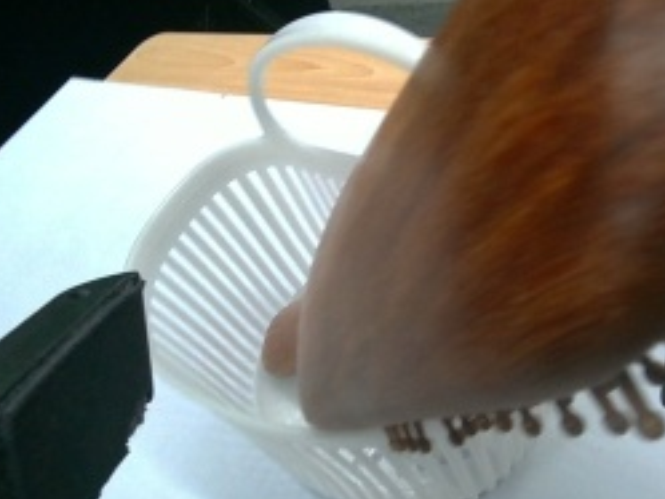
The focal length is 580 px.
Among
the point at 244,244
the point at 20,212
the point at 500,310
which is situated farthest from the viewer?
the point at 20,212

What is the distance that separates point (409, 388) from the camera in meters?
0.076

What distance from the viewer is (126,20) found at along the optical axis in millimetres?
1320

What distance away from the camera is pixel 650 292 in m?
0.041

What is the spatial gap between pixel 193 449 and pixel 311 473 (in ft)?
0.247

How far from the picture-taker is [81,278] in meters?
0.371

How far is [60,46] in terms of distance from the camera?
122.3cm

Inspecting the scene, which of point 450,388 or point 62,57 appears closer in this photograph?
point 450,388

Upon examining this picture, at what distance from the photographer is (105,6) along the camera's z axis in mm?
1274

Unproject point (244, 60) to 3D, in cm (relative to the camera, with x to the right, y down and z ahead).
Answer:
(-7.6, -16.5, 51.6)

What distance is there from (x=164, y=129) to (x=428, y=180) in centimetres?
41.3

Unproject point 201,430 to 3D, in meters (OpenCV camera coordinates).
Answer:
(-0.060, 0.083, 0.264)

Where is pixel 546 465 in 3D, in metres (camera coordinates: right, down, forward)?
(0.076, 0.077, 0.200)

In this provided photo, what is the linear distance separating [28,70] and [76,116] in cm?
82.0

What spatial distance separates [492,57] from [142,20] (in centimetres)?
145.5

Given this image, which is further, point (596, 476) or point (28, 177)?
point (28, 177)

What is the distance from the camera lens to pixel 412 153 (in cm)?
7.6

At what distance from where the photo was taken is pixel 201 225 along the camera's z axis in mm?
230

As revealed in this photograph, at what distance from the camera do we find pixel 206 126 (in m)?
0.432

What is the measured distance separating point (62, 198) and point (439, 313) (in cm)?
42.8

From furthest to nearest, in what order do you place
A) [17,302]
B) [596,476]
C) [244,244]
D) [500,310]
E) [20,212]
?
[20,212] → [17,302] → [244,244] → [596,476] → [500,310]

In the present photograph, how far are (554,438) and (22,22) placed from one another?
4.182 feet
